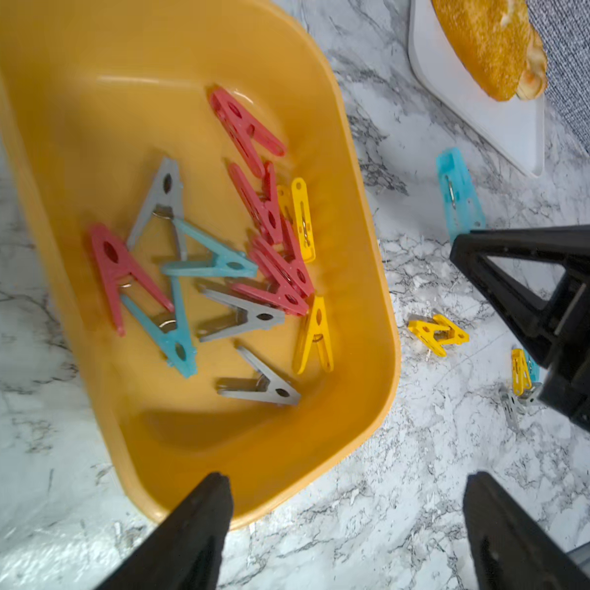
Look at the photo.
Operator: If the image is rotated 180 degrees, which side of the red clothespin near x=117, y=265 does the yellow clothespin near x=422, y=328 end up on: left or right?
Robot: left
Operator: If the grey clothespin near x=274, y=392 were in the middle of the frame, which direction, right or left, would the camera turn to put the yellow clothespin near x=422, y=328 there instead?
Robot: right
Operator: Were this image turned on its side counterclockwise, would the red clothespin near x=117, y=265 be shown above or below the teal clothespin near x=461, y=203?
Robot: below
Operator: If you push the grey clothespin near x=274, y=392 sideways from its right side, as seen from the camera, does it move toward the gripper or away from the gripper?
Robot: away from the gripper
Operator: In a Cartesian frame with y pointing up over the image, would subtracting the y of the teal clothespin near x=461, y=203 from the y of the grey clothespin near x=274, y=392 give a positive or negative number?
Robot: negative
